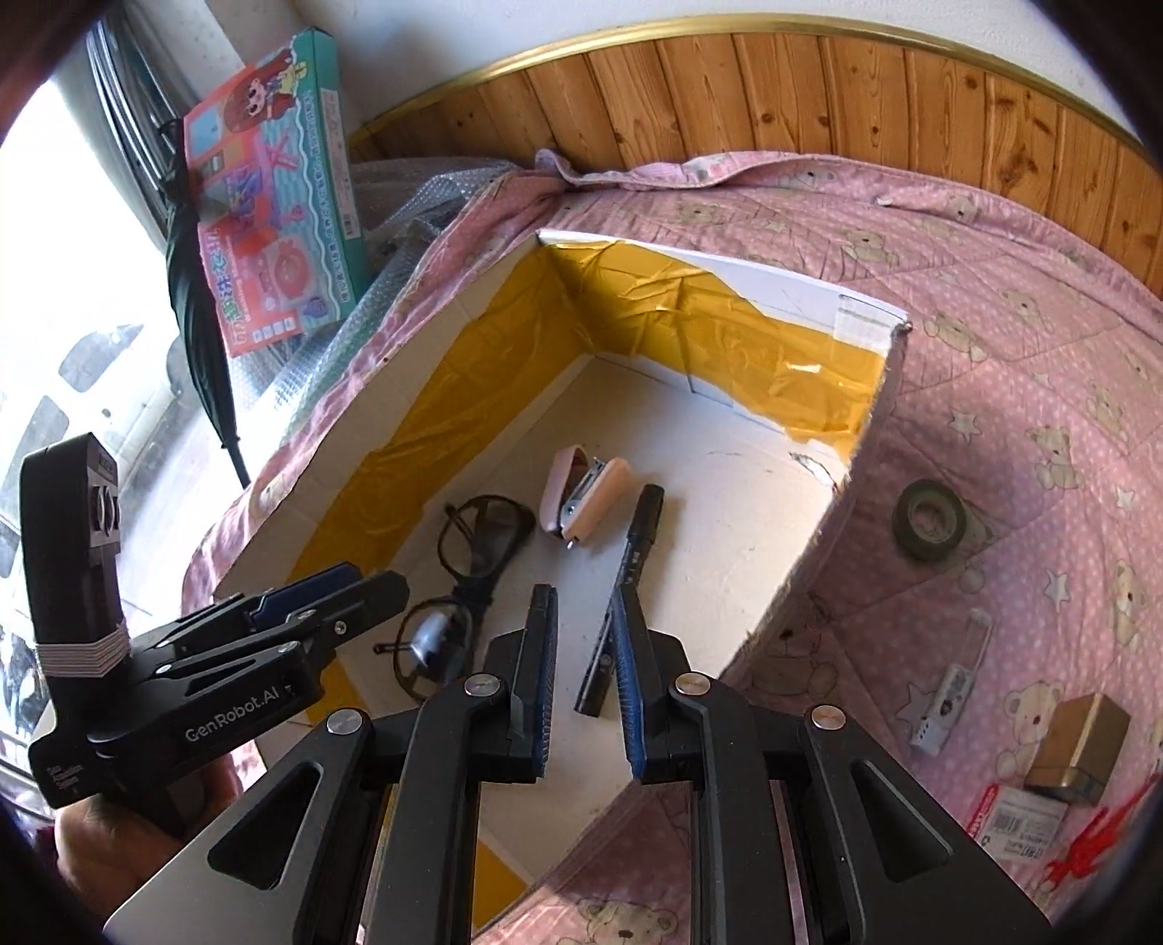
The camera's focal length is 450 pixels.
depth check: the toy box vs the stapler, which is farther the toy box
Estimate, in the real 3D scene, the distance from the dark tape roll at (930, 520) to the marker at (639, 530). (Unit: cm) 17.5cm
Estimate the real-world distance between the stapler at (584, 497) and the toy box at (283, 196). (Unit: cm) 60.9cm
